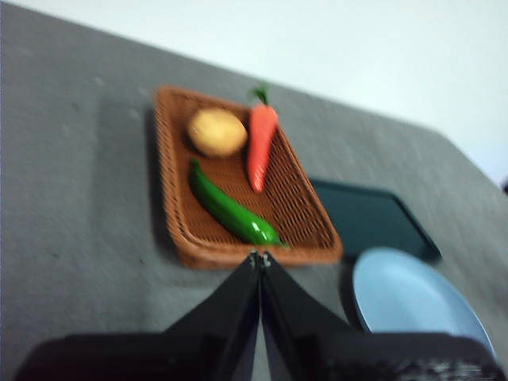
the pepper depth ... 0.394 m
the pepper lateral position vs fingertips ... left by 0.032 m
